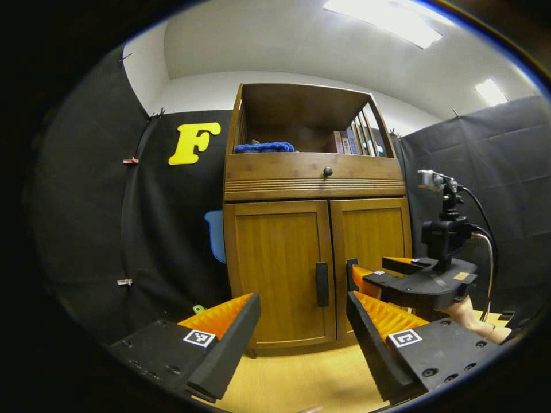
State how much farther from the camera the spot at pixel column 345, row 94 is than the spot at pixel column 241, row 169. Answer in a sentence.
The spot at pixel column 345, row 94 is farther by 17.1 centimetres.

So how far is the spot at pixel column 340, row 326 from the spot at pixel column 242, row 250? Tell me briefly.
~41.8 centimetres

What margin of depth does the spot at pixel column 397, row 147 have over the spot at pixel column 242, row 250? Tell me briefly.
Close to 84.0 centimetres.

camera to the spot at pixel column 340, row 326 distance pls
Tell me briefly.
44.4 centimetres from the camera.

Would you say the spot at pixel column 408, row 192 is behind the spot at pixel column 434, row 210, depth-wise, from the camera's view? Yes or no?
yes

Could you tell me how far apart the spot at pixel column 434, row 210 and the spot at pixel column 241, row 169 really are? Answer in a sentence.
My estimate is 135.1 centimetres.

How far do you reckon the spot at pixel column 397, row 147 is from the spot at pixel column 345, row 94? Tell me briefly.
~99.5 centimetres

